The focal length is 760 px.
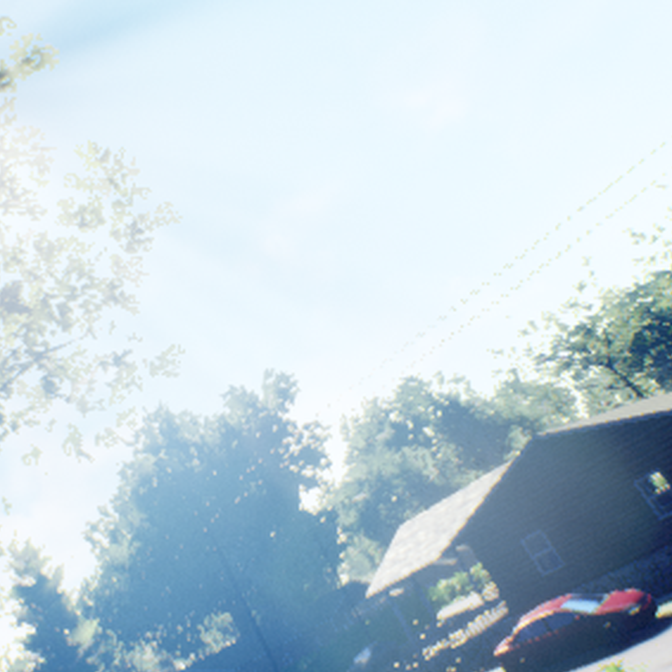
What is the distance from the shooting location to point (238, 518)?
74.6 meters

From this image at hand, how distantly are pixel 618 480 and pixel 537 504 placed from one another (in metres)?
3.20

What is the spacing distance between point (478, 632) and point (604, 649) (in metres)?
9.99

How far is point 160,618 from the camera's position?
248 feet

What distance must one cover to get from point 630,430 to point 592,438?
53.4 inches

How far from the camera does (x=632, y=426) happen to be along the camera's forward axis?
97.3ft

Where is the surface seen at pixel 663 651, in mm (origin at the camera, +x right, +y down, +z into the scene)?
(7851, 7837, 19825)

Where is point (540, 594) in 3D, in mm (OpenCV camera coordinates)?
(7845, 10412, 31453)

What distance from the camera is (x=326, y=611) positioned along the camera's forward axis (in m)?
73.3

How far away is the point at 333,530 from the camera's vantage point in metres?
78.4

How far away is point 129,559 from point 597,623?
59.9 meters

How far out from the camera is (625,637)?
22.8 metres

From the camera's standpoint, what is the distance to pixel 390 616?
2498 inches

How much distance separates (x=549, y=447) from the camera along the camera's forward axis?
3122 cm

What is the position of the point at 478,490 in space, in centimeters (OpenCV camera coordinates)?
(637, 736, 3678)

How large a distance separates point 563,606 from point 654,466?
7.74 m

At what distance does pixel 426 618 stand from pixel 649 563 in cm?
4270

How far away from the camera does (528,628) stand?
24.4 meters
